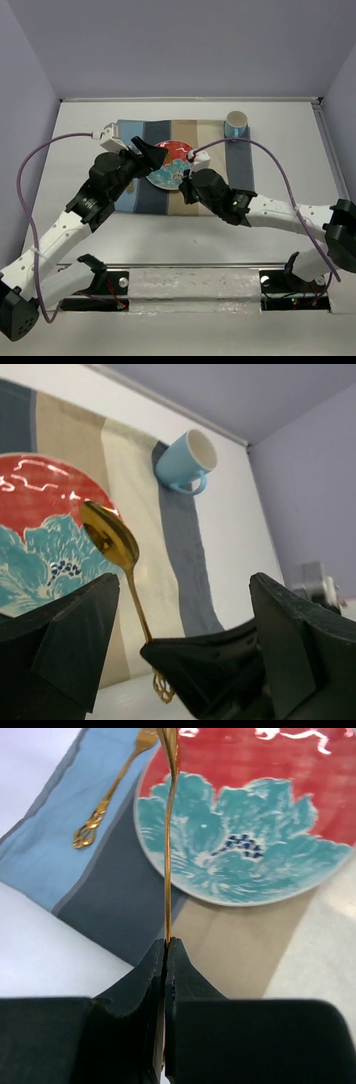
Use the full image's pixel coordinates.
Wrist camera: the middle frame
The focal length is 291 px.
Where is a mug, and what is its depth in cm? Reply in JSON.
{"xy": [186, 459], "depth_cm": 49.5}
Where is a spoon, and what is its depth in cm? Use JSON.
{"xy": [110, 538], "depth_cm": 22.3}
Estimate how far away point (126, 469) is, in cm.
48.9
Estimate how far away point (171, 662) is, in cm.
25.5
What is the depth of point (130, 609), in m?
0.420
